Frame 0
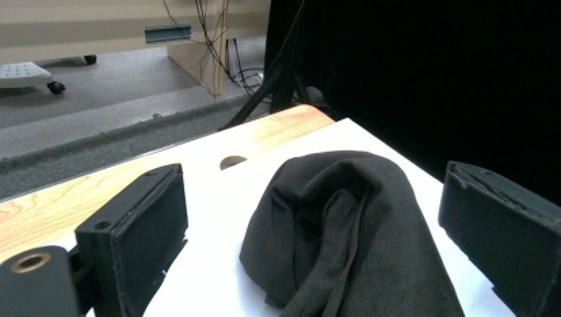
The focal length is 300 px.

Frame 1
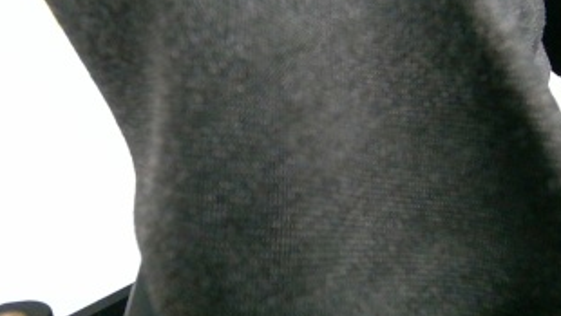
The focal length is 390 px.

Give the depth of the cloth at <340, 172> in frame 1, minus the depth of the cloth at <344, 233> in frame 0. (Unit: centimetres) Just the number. -17.3
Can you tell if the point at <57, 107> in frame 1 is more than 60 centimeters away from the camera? No.
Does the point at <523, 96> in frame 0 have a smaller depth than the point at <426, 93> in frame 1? No.
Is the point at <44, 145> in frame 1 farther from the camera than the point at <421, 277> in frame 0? Yes.
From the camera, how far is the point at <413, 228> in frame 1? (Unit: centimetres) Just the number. 5.9
